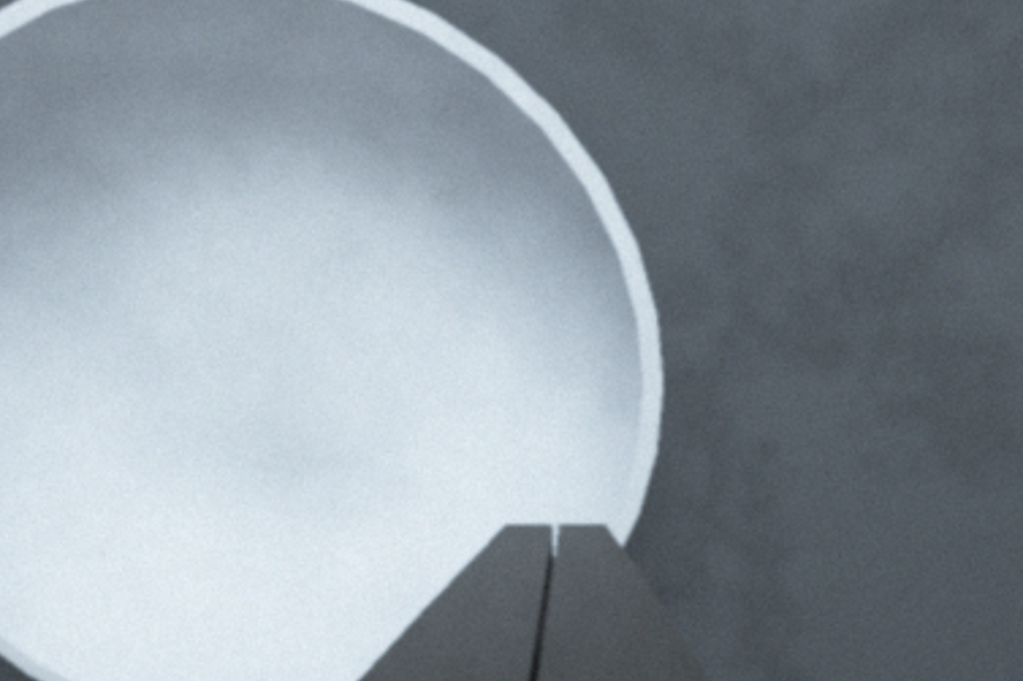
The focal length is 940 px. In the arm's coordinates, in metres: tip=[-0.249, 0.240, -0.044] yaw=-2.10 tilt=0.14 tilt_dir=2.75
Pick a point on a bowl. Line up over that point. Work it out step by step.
Bowl: at (226, 335)
Spot straight below the gripper: (557, 470)
Gap right in the picture ~ -0.063 m
Gap up in the picture ~ 0.022 m
Picture right, in the arm's axes = (cos(yaw), sin(yaw)) = (cos(-2.10), sin(-2.10)) = (-0.505, -0.863)
Picture up, in the arm's axes = (-sin(yaw), cos(yaw)) = (0.863, -0.505)
Move = gap right * picture right + gap up * picture up = -0.063 * (-0.505, -0.863) + 0.022 * (0.863, -0.505) = (0.051, 0.043) m
Goal = tip + move = (-0.249, 0.240) + (0.051, 0.043) = (-0.198, 0.283) m
Length of the move = sqrt(0.051**2 + 0.043**2) = 0.067 m
Lined up to begin with (within 0.02 m)? 0.067 >= 0.02, so no
